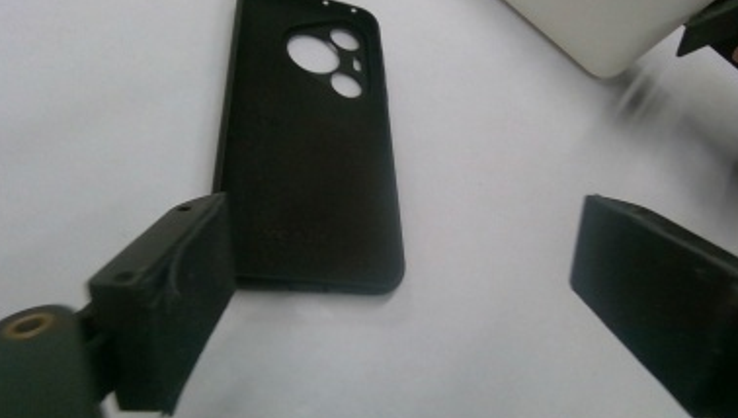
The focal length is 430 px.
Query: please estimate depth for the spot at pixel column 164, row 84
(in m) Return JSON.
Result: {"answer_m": 0.185}
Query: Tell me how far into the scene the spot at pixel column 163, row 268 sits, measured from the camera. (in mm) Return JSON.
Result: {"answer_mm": 66}
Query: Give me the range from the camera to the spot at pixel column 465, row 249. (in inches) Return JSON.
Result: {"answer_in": 8.1}
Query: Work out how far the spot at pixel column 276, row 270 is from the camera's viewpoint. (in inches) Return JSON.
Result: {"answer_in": 6.2}
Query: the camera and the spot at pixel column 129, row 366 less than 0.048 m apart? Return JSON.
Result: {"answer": false}
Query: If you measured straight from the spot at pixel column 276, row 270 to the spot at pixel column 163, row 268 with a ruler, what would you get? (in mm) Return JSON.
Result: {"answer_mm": 94}
